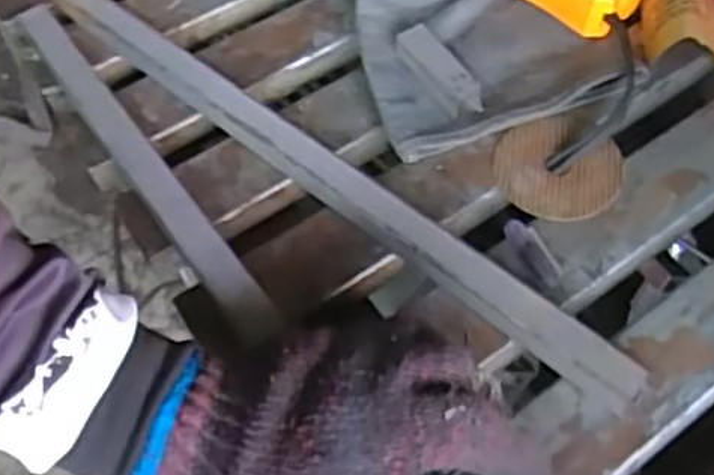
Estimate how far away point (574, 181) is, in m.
0.488
